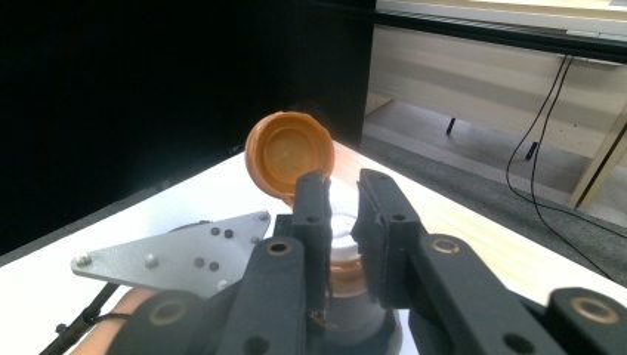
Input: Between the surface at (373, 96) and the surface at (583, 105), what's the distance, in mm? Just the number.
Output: 1097
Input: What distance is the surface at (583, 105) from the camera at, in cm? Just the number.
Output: 114.3
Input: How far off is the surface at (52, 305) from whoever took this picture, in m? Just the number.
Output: 0.379
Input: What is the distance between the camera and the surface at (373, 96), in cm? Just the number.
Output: 203.6
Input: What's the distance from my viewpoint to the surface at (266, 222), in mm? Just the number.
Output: 176
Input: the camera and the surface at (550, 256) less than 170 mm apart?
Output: nope
